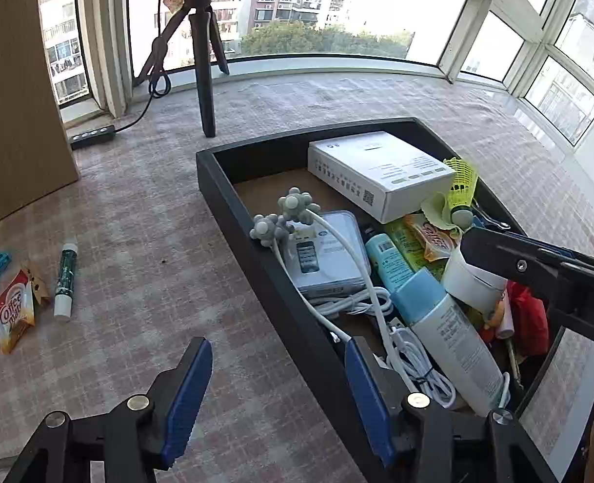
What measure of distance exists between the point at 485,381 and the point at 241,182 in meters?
0.290

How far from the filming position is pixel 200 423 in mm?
173

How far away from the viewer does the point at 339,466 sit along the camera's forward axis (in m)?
0.172

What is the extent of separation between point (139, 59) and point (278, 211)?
1.077ft

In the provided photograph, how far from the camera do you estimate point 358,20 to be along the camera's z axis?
1.665ft

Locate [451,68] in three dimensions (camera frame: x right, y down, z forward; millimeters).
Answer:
(475, -535, 716)

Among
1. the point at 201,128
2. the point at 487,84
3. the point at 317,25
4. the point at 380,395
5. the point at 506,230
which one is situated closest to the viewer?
the point at 380,395

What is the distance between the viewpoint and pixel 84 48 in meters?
0.265

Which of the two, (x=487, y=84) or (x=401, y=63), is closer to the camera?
(x=401, y=63)

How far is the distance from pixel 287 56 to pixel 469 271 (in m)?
0.501

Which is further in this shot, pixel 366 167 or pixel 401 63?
pixel 401 63

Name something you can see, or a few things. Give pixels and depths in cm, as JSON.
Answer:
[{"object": "green glue stick", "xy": [66, 277], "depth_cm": 19.5}, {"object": "black tray", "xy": [236, 226], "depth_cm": 22.3}]

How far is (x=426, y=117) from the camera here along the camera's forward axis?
51.6cm

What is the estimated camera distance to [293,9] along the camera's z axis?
1.399ft

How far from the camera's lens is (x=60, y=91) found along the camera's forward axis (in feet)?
0.974

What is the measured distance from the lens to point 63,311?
180 millimetres

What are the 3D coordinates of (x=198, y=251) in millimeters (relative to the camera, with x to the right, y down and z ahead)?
(-85, 8, 251)

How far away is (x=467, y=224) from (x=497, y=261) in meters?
0.205
